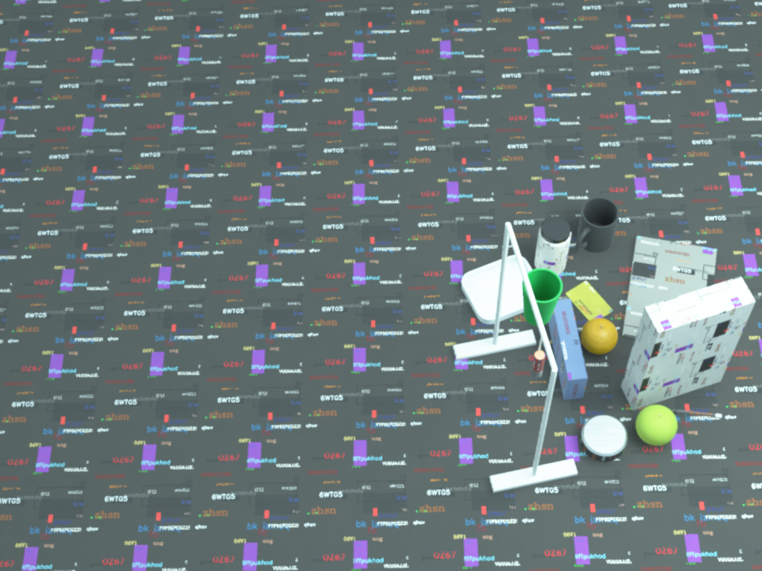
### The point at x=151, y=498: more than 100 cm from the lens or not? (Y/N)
Y

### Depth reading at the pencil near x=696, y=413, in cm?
about 246 cm

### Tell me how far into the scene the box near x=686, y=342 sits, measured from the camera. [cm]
about 229 cm

